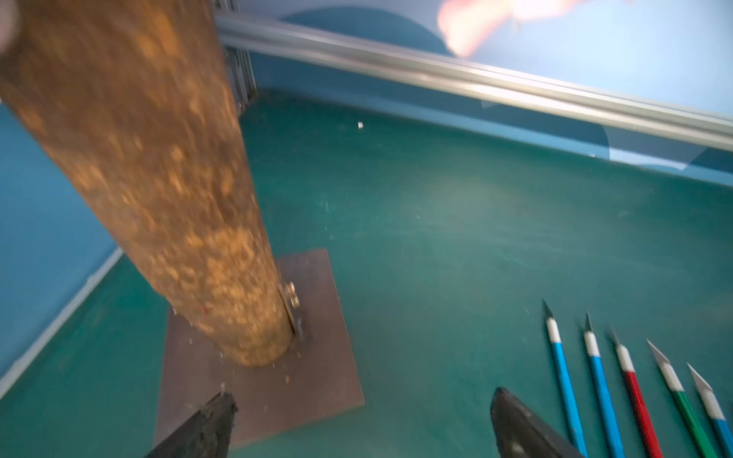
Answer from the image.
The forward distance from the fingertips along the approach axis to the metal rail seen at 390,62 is 0.348 m.
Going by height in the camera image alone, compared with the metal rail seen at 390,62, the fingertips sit lower.
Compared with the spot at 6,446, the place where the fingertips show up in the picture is higher.
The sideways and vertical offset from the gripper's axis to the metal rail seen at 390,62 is 0.038 m to the right and 0.134 m up.
